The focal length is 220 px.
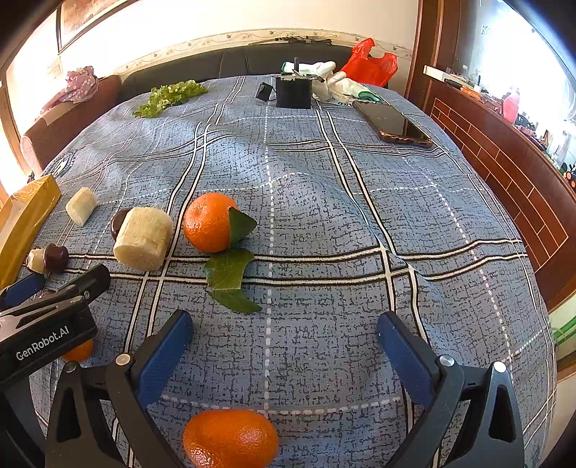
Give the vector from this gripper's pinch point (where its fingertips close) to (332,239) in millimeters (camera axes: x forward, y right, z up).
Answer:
(10, 29, 42)

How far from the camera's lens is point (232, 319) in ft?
0.368

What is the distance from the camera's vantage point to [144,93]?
1017mm

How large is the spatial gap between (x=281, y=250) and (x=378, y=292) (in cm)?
6.4

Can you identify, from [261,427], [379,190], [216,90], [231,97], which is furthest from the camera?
[216,90]

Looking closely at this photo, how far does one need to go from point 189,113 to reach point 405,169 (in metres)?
0.333

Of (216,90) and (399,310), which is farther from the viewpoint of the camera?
(216,90)

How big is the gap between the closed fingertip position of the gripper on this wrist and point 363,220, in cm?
7.5

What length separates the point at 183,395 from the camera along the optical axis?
8.5 cm

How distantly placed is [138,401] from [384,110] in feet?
1.325

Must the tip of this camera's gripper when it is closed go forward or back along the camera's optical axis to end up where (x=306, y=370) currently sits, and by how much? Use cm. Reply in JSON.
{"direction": "back", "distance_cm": 3.5}

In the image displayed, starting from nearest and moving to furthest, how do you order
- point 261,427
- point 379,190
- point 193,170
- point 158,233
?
point 261,427 → point 158,233 → point 379,190 → point 193,170

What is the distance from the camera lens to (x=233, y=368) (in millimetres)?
96

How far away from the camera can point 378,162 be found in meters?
0.191

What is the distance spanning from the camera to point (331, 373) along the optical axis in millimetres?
93

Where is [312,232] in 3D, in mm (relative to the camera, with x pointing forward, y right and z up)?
(144, 18, 10)

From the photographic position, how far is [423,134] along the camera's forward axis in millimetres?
225

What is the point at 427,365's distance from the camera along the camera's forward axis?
0.060 meters

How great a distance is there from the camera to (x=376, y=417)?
0.248ft

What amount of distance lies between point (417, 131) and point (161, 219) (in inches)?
12.19

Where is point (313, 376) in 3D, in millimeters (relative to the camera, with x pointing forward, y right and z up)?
(92, 13, -61)

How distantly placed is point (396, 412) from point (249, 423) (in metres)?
0.070

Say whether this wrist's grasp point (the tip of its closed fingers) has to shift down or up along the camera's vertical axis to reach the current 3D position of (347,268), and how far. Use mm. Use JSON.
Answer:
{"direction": "up", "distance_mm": 25}

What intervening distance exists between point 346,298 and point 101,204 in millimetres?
251

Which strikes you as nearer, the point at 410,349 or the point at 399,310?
the point at 410,349

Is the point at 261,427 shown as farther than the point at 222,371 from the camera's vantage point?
No

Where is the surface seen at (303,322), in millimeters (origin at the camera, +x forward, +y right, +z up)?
(110, 10, -38)
